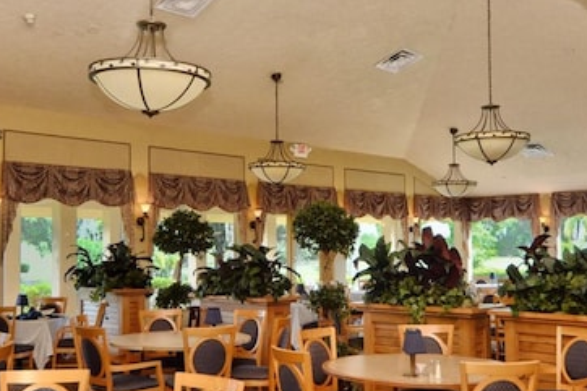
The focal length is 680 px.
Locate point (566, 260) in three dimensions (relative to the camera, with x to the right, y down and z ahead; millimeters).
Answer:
(2223, 528, 5457)

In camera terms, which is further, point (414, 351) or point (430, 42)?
point (430, 42)

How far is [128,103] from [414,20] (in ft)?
17.1

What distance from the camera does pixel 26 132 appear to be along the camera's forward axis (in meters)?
9.70

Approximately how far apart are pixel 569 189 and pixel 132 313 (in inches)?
374

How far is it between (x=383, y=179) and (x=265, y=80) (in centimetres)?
505

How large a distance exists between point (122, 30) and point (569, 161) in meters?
8.68

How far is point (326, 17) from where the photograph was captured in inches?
327

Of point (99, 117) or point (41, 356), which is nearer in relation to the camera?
point (41, 356)

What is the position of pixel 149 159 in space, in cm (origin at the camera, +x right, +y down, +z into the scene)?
(-225, -55, 1084)

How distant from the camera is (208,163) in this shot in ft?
37.7

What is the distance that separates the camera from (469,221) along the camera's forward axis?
15.7 meters

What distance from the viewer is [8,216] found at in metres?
9.43

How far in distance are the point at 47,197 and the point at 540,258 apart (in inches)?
273

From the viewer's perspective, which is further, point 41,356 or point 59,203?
point 59,203

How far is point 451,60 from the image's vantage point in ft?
33.1

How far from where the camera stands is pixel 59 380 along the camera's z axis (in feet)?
10.8

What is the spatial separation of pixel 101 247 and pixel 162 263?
1.10 m

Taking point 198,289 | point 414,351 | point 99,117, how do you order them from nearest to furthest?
point 414,351 < point 198,289 < point 99,117

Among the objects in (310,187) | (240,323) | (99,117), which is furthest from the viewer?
(310,187)

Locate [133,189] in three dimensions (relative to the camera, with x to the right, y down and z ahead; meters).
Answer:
(-2.46, -0.09, 10.63)

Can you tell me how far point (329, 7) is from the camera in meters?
8.09

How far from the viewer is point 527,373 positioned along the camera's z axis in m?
3.50
